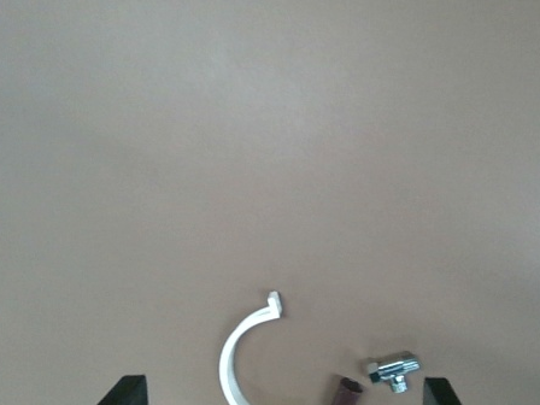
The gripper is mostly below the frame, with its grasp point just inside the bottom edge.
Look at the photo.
Prompt: Is the dark maroon cylinder left or right of the robot hand?
Response: right

Prompt: I want to know how far the small fitting located at (389,369) is from the camera. [meters] Just the number.
Response: 0.546

Prompt: lateral offset of the small fitting located at (389,369) from the end effector's fingertips. [meters] Just the number. Positive means right.
Response: +0.098

